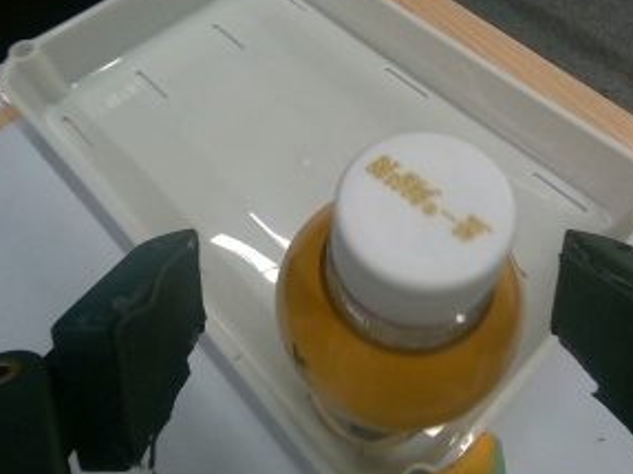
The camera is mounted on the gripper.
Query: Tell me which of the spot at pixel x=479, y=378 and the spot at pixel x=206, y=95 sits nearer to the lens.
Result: the spot at pixel x=479, y=378
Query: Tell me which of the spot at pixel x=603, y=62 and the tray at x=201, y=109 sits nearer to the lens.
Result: the tray at x=201, y=109
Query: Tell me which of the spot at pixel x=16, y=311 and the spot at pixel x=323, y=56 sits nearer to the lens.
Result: the spot at pixel x=16, y=311
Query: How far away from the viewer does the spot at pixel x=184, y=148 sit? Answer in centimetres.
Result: 29.4 cm
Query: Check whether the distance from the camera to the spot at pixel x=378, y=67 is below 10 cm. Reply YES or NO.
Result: NO
